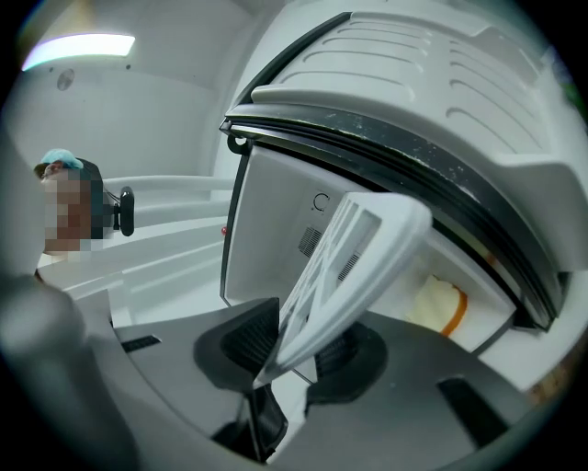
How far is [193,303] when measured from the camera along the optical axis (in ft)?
2.144

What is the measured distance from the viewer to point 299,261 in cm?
43.4

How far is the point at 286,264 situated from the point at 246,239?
21.6 centimetres

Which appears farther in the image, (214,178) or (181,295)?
(214,178)

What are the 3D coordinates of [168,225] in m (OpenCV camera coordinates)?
(-0.980, -0.056, 0.860)

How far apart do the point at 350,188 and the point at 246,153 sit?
0.168m

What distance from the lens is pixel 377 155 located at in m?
0.074

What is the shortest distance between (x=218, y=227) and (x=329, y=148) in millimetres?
1223

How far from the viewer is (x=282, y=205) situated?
1.042ft

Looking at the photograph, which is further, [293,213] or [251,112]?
[293,213]

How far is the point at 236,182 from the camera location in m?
0.220

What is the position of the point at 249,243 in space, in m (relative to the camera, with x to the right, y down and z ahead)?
(-0.101, 0.023, 0.299)

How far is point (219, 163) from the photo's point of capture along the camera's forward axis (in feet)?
4.007

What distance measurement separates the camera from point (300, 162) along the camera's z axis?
151 mm

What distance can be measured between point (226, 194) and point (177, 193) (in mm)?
536

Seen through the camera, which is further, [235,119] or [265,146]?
[265,146]

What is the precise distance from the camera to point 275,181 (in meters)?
0.257
